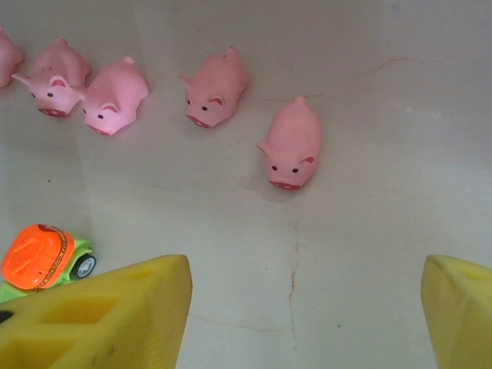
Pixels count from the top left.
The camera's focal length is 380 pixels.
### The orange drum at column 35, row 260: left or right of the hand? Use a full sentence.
To center on the orange drum at column 35, row 260, the arm must translate left.

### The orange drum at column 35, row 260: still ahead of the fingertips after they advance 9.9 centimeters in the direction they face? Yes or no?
No.

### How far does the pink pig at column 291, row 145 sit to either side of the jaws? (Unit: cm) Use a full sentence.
In the left-right direction, the pink pig at column 291, row 145 is displaced from the claw by 0.8 centimeters to the left.

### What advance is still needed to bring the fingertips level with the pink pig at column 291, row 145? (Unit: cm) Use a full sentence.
Measured along the approach axis, the fingertips are short of the pink pig at column 291, row 145 by 10.6 centimeters.

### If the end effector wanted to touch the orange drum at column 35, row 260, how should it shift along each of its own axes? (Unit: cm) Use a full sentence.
In the gripper's own frame, the offset from the fingertips to the orange drum at column 35, row 260 is 13.2 centimeters to the left, 6.1 centimeters down and 6.5 centimeters forward.

